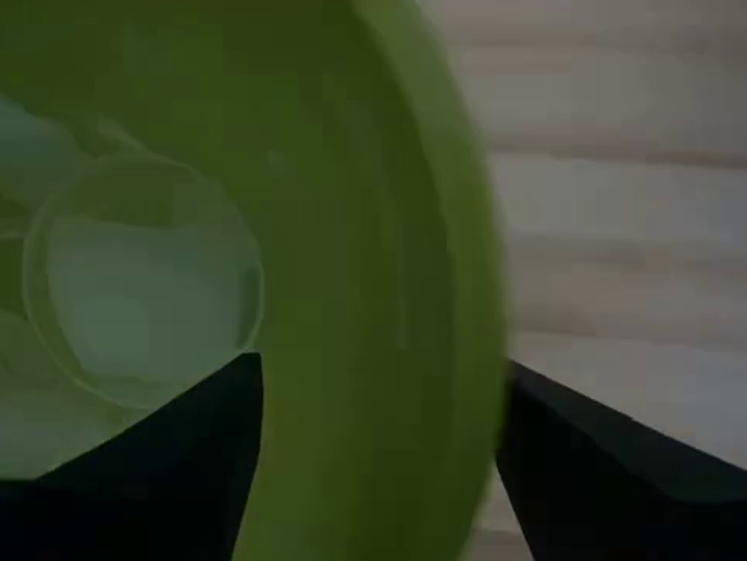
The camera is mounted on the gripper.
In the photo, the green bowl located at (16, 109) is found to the left of the gripper.
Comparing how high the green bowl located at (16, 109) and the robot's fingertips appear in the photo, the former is higher.
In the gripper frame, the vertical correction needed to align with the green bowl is 5.1 centimetres up.
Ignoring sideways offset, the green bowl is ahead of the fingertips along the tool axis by 8.2 centimetres.
